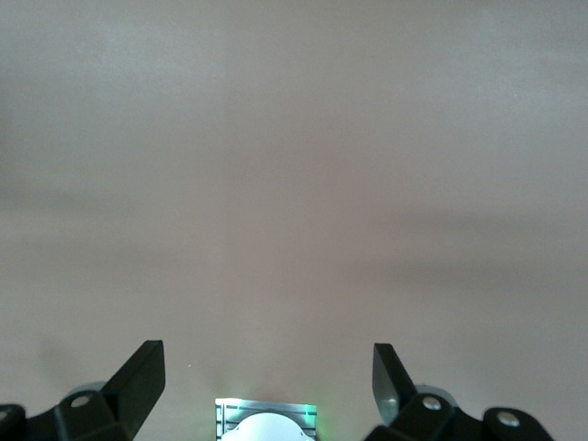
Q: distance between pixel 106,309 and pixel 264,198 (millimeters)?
357 mm
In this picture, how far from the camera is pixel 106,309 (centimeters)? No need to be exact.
64 cm
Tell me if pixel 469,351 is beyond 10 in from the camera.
Yes
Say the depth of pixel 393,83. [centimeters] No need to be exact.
51 cm
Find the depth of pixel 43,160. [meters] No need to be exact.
0.57 m
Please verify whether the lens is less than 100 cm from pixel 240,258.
Yes
